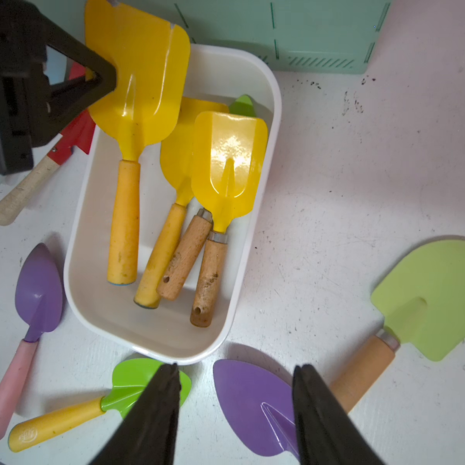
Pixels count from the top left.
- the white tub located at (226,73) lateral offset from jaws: 16 millimetres left
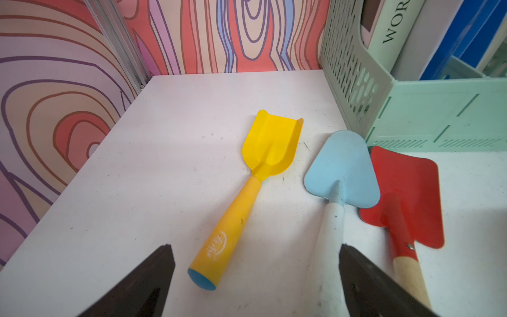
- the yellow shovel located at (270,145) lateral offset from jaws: 21 millimetres right
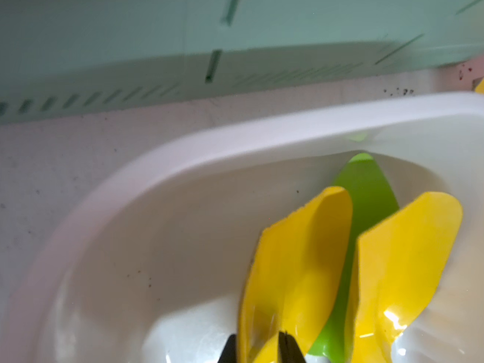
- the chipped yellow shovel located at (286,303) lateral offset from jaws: 11 millimetres right
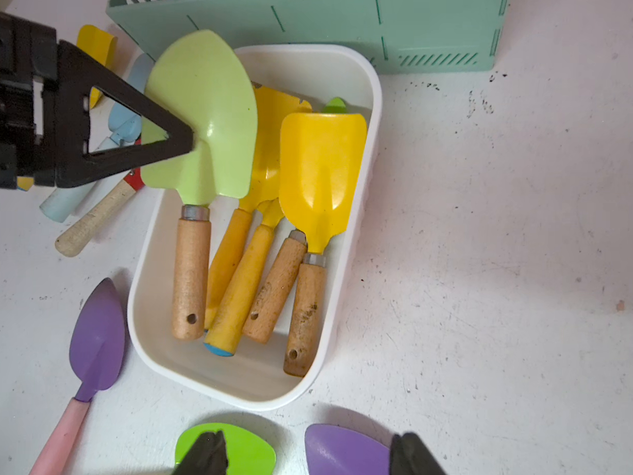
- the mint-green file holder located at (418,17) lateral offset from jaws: 73 millimetres right
